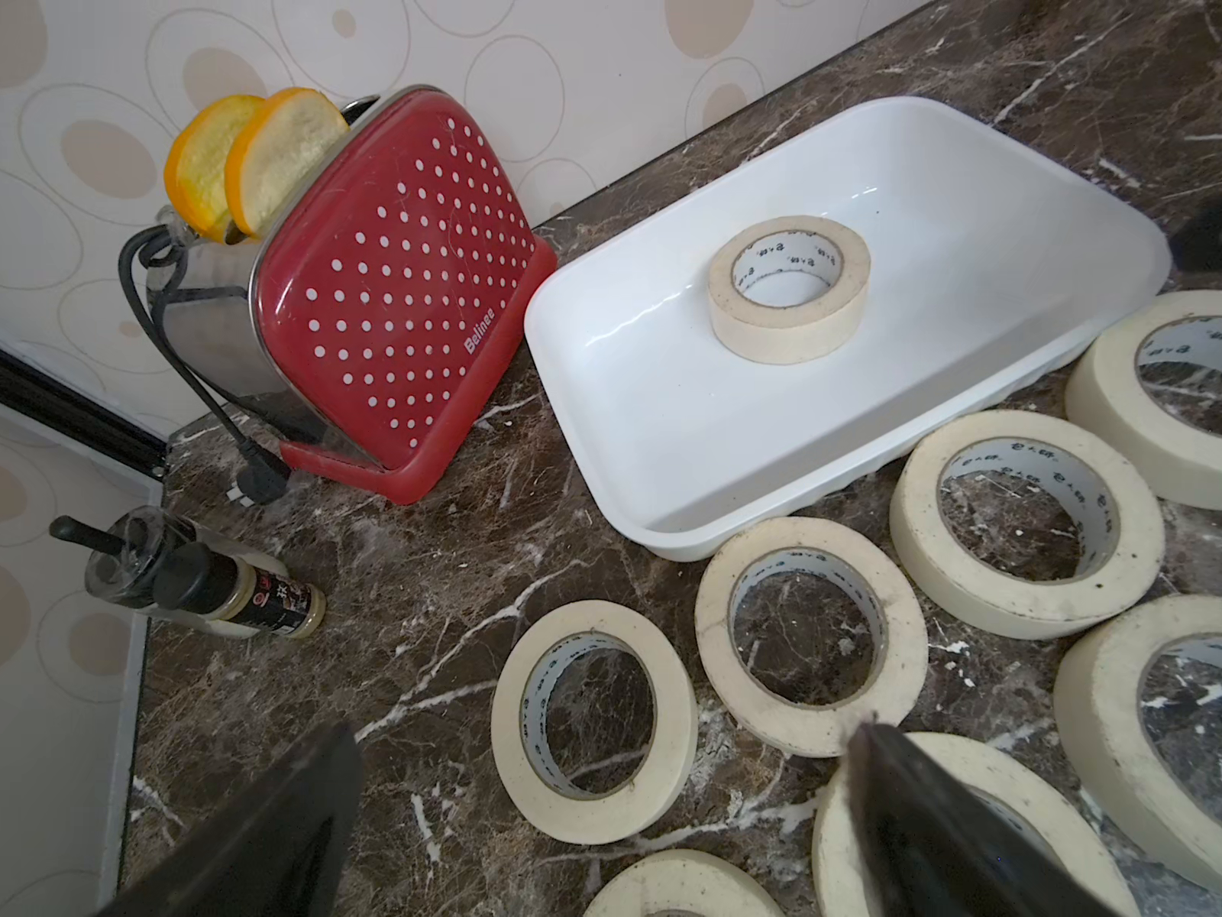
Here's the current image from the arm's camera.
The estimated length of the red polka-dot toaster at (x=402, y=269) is 305 millimeters.
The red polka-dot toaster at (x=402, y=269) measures 190 millimeters across.
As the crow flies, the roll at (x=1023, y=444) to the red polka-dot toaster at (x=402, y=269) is 399 millimeters.
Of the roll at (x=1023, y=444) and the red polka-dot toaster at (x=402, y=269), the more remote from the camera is the red polka-dot toaster.
